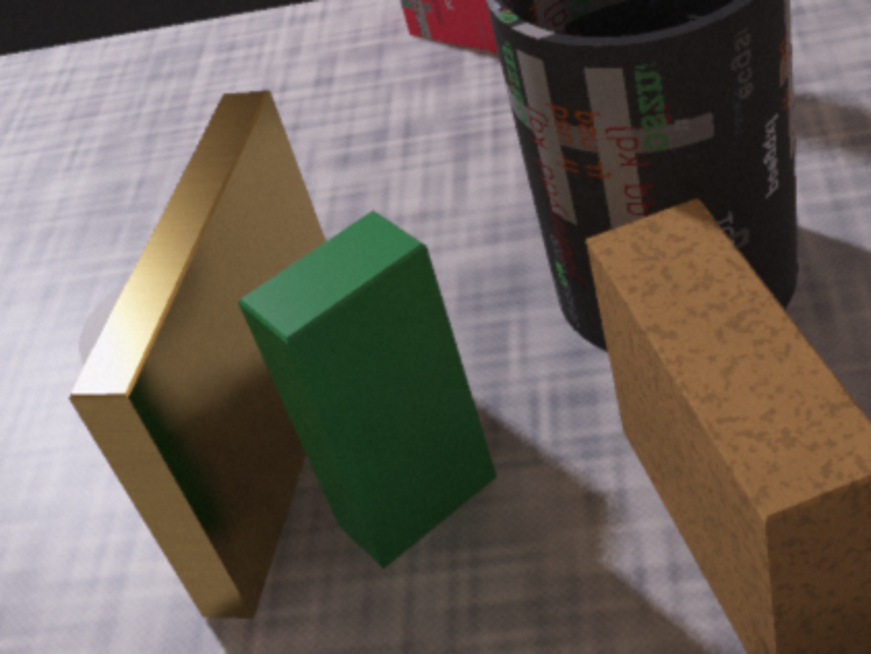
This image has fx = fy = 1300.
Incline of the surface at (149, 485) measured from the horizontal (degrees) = 90°
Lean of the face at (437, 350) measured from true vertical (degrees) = 0°
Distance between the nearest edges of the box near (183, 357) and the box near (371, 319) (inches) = 0.6 in
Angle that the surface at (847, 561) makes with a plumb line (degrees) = 0°
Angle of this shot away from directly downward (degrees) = 47°
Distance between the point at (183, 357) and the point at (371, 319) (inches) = 1.8 in
